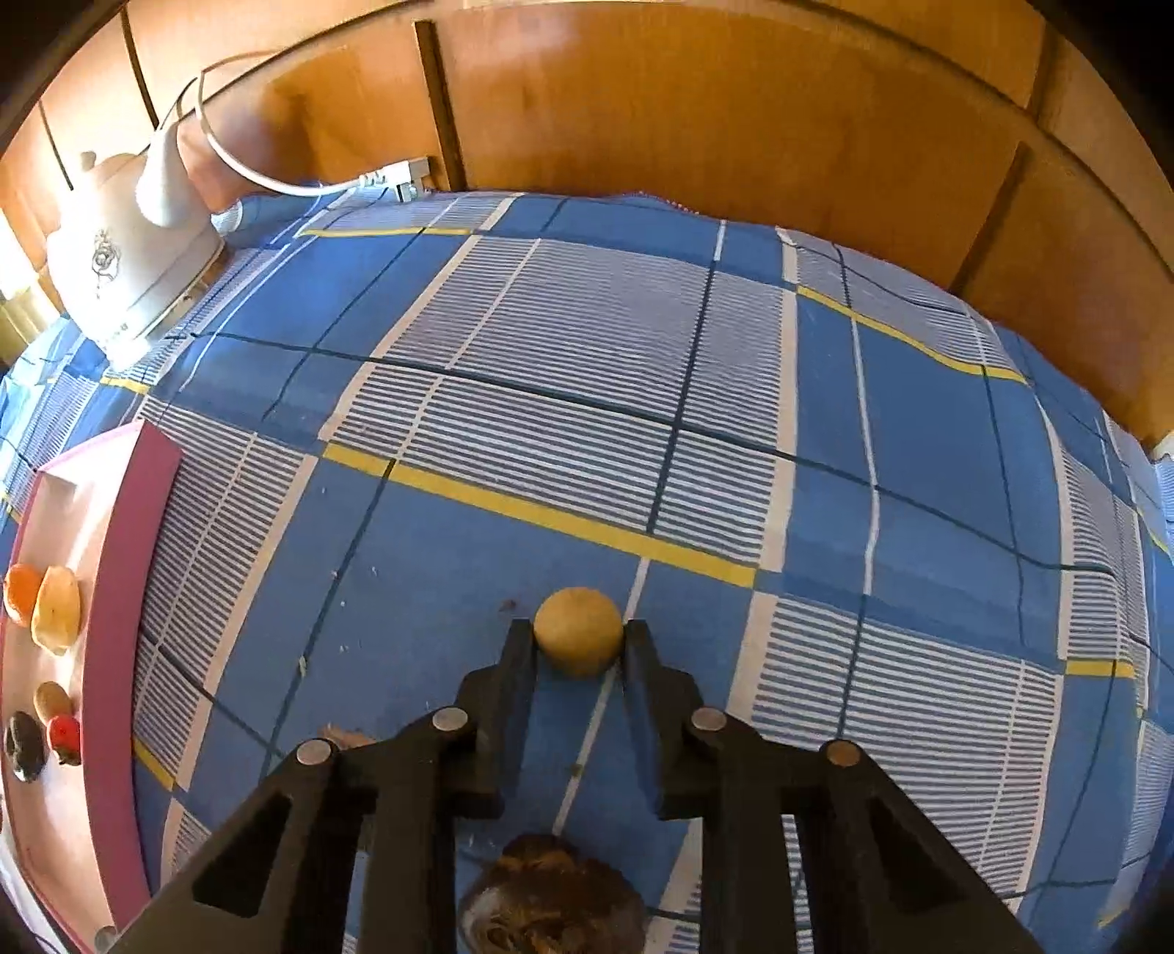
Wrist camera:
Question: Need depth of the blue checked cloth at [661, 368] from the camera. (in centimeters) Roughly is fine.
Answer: I'd say 17 cm.

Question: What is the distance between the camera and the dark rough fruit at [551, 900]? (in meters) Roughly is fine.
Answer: Roughly 0.08 m.

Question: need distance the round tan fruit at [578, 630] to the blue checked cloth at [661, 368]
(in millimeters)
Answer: Looks like 110 mm.

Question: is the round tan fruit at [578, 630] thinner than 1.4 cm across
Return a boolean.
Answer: False

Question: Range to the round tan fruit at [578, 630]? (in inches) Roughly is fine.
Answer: 4 in from the camera.

